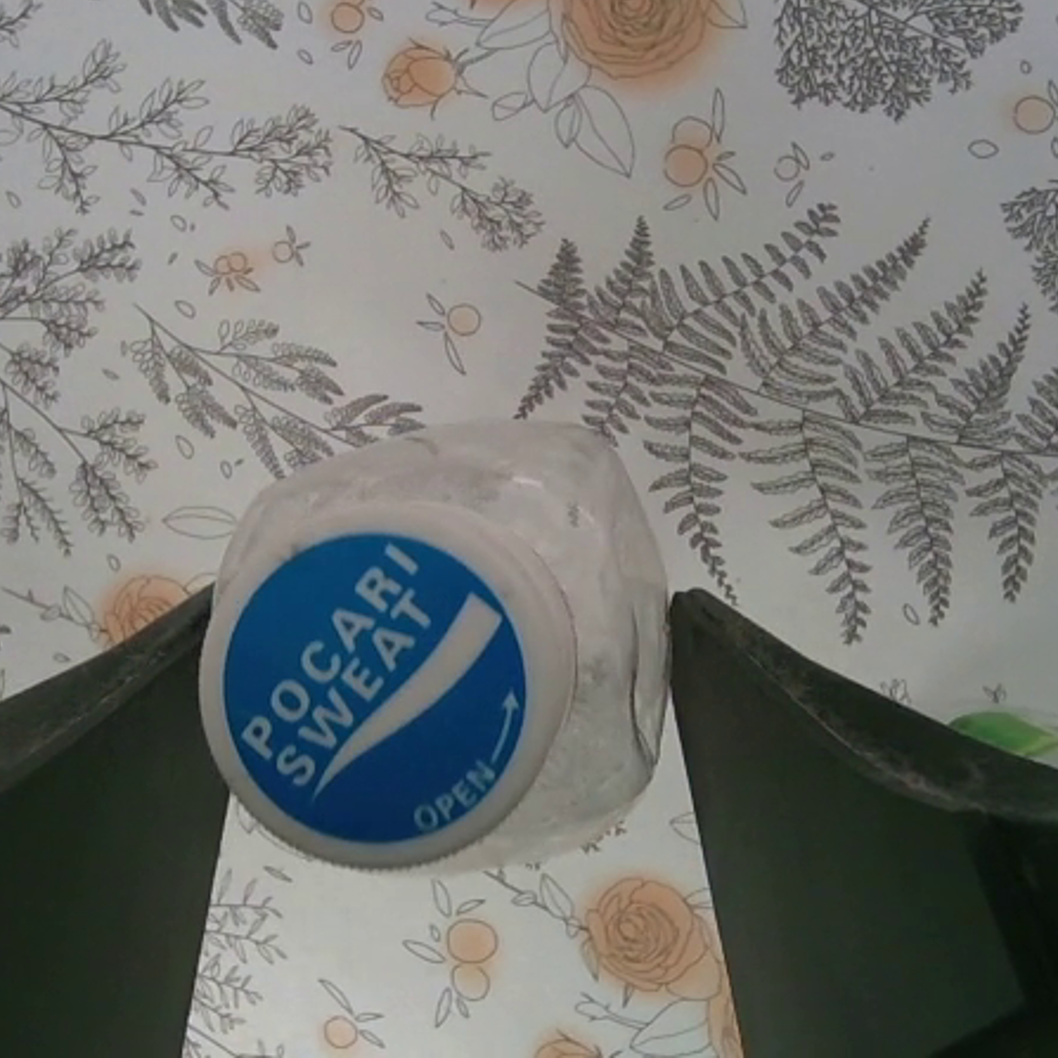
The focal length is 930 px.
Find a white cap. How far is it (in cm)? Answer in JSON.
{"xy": [389, 673], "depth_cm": 7.9}
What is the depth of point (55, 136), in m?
0.258
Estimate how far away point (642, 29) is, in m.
0.234
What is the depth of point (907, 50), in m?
0.225
